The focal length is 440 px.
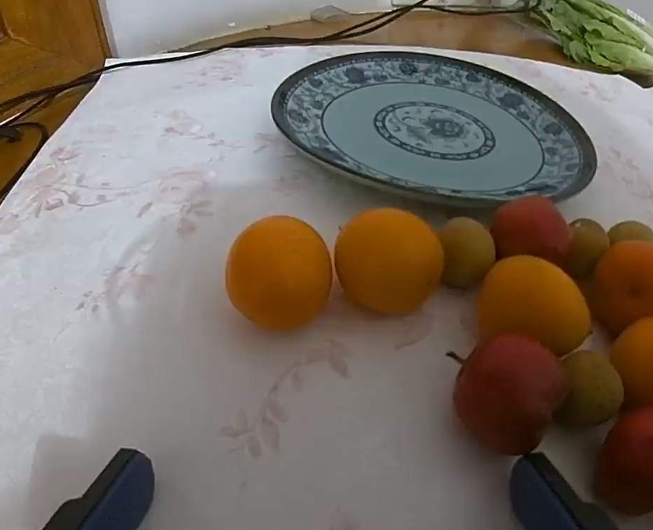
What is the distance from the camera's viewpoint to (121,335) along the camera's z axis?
0.138m

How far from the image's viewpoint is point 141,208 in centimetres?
18.7

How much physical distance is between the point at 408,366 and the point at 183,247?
0.099 meters

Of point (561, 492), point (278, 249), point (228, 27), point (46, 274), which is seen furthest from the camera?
point (228, 27)

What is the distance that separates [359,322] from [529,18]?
474mm

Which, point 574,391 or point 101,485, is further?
point 574,391

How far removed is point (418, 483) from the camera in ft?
0.339

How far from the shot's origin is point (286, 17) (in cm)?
42.9

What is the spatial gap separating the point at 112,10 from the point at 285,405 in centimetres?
40.7

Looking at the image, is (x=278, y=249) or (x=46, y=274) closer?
(x=278, y=249)

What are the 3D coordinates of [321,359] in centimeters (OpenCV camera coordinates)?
(-0.1, 2.9, 13.2)

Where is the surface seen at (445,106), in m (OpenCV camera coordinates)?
(0.072, -0.101, 0.250)

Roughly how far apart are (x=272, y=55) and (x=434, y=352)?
30.3 cm

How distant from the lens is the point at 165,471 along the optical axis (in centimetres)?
10.5

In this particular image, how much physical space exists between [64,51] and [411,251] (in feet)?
1.253

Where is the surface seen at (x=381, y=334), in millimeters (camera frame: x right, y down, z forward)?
(18, 22, 138)

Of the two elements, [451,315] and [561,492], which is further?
[451,315]

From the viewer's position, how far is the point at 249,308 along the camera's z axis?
0.407 ft

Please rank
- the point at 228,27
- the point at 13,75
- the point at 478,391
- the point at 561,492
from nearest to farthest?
the point at 561,492 → the point at 478,391 → the point at 13,75 → the point at 228,27

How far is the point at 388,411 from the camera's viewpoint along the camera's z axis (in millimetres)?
119

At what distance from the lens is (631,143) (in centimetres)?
25.2

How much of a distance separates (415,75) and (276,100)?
111 millimetres

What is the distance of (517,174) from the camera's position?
198mm
